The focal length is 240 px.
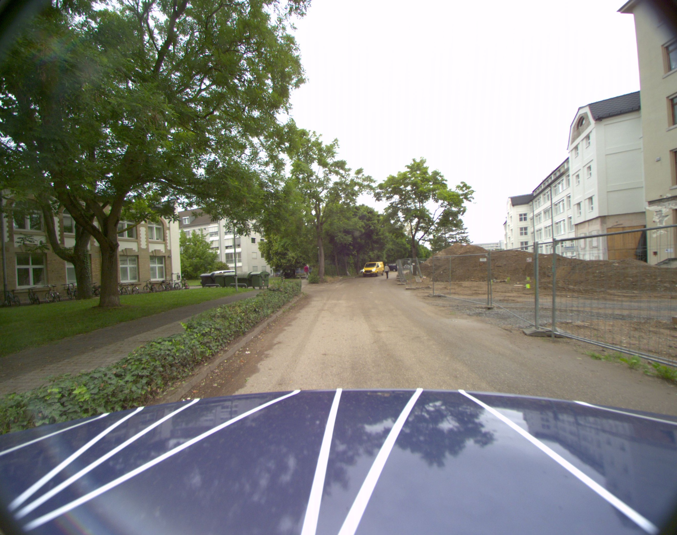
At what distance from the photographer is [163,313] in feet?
28.6

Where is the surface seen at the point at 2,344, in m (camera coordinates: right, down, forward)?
(-7.75, 1.70, 5.46)

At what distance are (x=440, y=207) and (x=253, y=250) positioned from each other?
4141cm

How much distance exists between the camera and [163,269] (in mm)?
22227

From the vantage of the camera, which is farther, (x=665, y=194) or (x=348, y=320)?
(x=665, y=194)

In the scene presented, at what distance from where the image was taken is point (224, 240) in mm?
51849

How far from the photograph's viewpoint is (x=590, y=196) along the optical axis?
29.2 meters

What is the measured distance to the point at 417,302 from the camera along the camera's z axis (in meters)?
11.1

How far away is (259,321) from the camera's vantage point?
6280 mm

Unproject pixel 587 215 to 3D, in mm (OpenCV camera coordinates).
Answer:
(31474, -6991, 30263)

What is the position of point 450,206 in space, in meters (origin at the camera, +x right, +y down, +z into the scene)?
(8.96, -5.13, 19.17)

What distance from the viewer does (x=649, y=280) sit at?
1079cm

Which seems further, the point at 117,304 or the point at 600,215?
the point at 600,215

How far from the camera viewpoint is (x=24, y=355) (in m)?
4.78

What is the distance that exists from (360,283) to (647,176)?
23493 mm

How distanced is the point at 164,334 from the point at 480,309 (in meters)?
10.4

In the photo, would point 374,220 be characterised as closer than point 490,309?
No

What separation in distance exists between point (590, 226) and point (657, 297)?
29.0 meters

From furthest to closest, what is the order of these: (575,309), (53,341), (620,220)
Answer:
(620,220), (575,309), (53,341)

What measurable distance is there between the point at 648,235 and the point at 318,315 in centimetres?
2661

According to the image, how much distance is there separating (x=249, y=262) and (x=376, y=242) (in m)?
28.5

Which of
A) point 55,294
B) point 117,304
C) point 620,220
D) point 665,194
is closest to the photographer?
point 117,304

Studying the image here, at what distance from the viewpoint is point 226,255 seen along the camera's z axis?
170 ft
